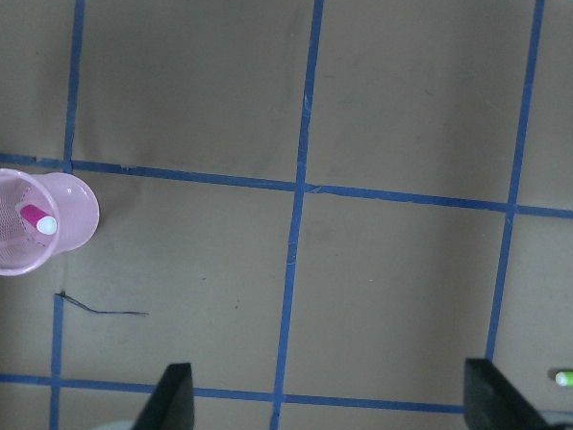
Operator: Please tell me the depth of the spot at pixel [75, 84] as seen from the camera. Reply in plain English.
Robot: Depth: 18.3 inches.
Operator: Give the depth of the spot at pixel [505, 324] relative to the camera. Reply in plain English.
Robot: I'd say 20.0 inches.
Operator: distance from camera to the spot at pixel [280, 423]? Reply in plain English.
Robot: I'd estimate 20.1 inches.
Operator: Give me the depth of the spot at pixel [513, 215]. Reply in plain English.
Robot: Approximately 19.5 inches.
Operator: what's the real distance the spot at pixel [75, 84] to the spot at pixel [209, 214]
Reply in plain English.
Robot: Close to 7.5 inches.
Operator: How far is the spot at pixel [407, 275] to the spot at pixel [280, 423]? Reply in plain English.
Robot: Approximately 8.7 inches.
